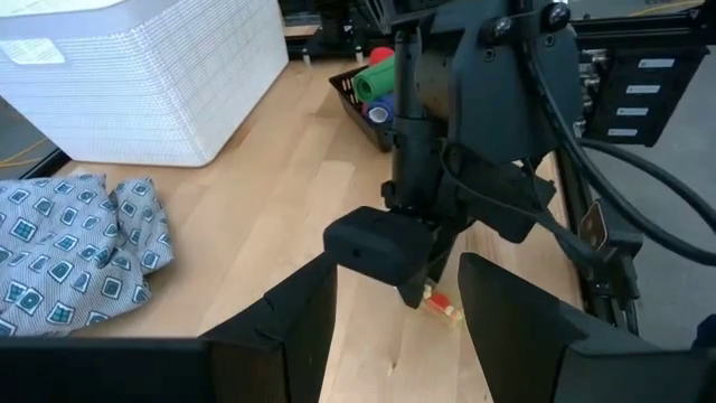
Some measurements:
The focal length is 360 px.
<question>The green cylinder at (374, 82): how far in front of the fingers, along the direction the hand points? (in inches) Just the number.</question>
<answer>15.2</answer>
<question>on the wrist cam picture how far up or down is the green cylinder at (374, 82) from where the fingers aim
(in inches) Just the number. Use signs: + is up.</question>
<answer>1.8</answer>
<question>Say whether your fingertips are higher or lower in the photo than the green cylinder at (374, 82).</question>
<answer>lower</answer>
